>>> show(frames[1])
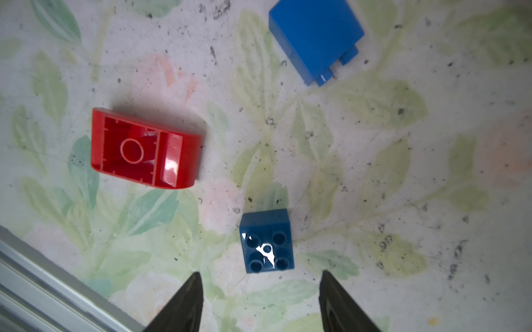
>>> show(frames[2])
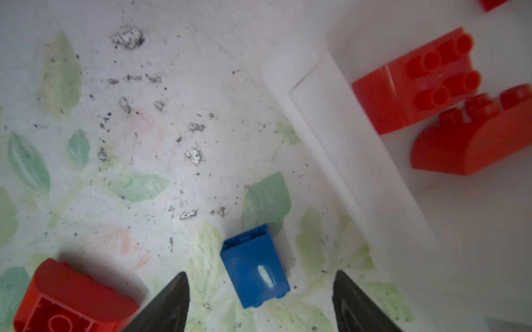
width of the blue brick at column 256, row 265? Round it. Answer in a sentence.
Side to side, the width of the blue brick at column 256, row 265 is about 3 centimeters.
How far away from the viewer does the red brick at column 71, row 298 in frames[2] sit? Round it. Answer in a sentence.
The depth of the red brick at column 71, row 298 in frames[2] is 11 centimeters.
